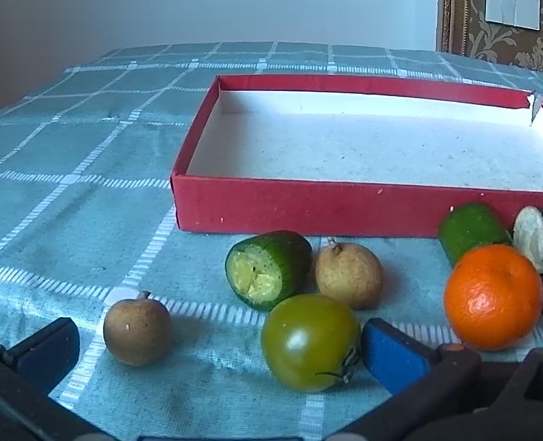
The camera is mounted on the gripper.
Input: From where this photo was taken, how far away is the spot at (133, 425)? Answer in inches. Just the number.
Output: 5.1
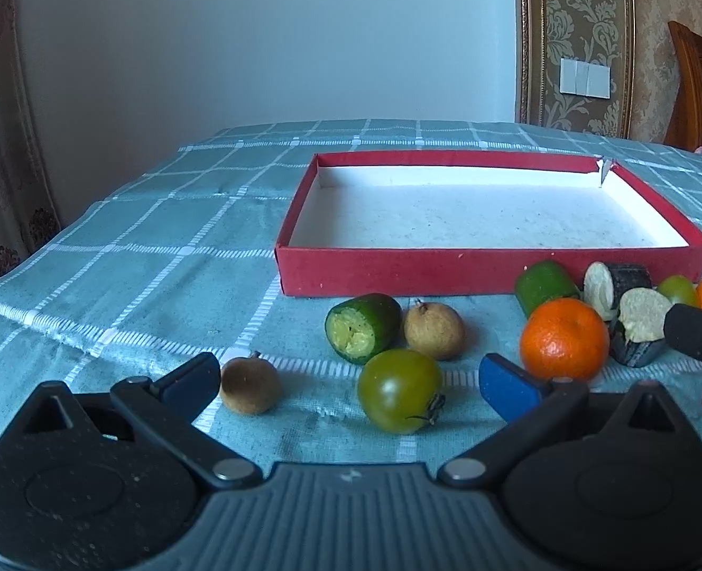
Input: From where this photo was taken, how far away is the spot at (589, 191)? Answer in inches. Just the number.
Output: 13.9
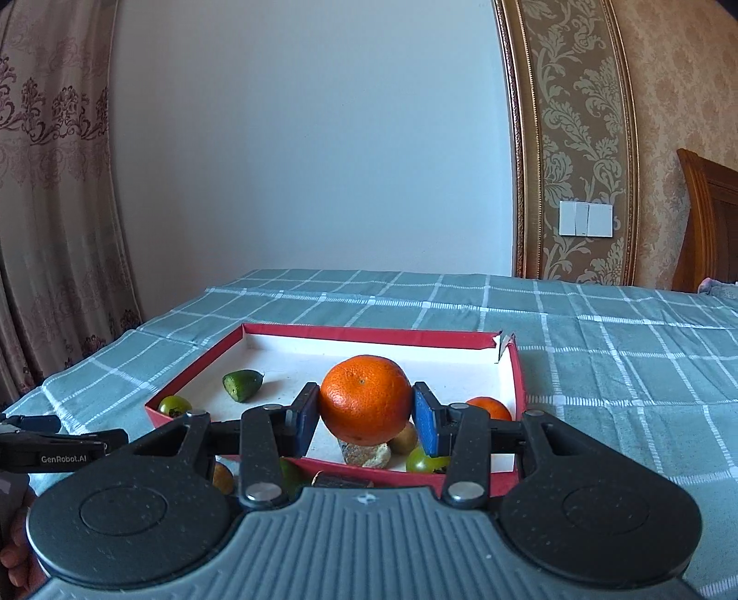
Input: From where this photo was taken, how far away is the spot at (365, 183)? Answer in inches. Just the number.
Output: 33.8
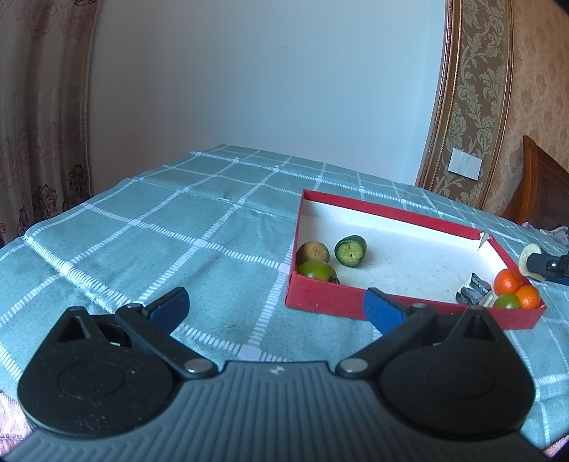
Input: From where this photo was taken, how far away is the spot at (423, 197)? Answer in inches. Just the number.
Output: 22.3
